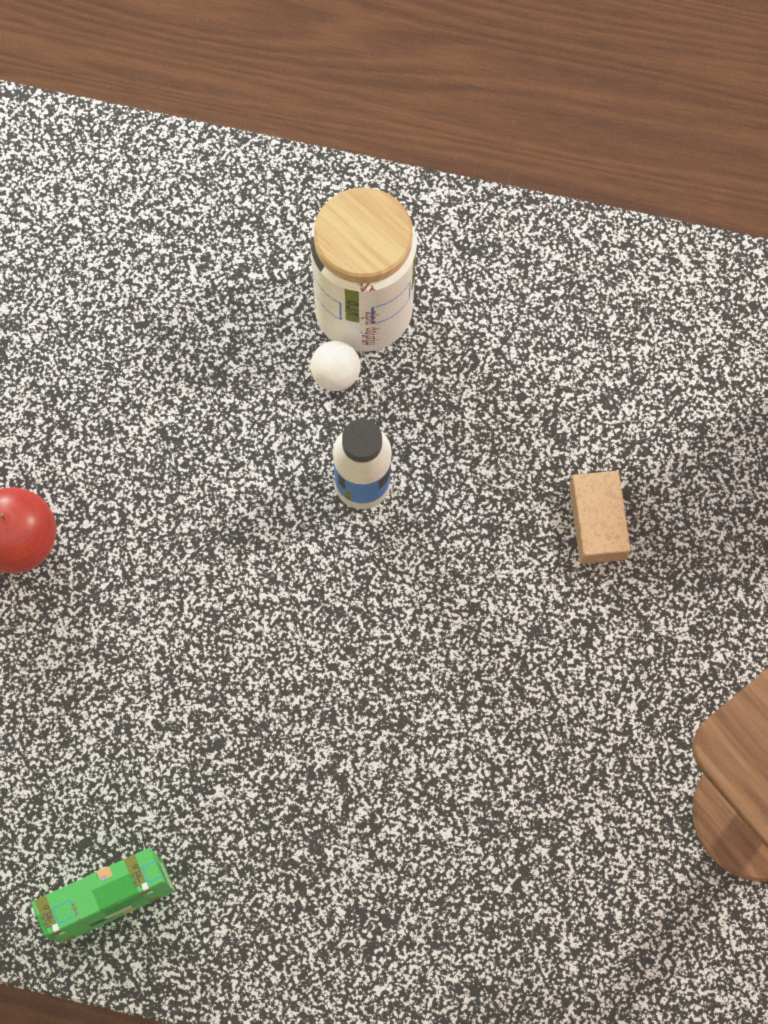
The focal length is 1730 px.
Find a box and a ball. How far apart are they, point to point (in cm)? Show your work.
Box: pixel (599, 517), depth ≈ 134.3 cm
Ball: pixel (335, 366), depth ≈ 136.5 cm
Difference in the image plane ≈ 23.7 cm
Depth difference = 136.5 − 134.3 = 2.2 cm
Distance = √(difference in the image plane² + depth difference²) = √(23.7² + 2.2²) = 23.8 cm
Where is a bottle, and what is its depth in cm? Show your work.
Position in the image: (362, 464)
Edges: (334, 464), (390, 464)
Span in pixels = 390 − 334 = 56 px
True span ≈ 4.2 cm
Distance from the camera = focal length × true span / span in pixels = 1730 × 4.2 / 56 = 129.8 cm
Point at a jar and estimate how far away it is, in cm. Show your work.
Position in the image: (363, 268)
Edges: (312, 270), (414, 270)
Span in pixels = 414 − 312 = 102 px
True span ≈ 7.7 cm
Distance from the camera = focal length × true span / span in pixels = 1730 × 7.7 / 102 = 130.6 cm
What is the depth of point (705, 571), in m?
1.357
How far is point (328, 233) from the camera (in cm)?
128.5
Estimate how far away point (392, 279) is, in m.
1.294
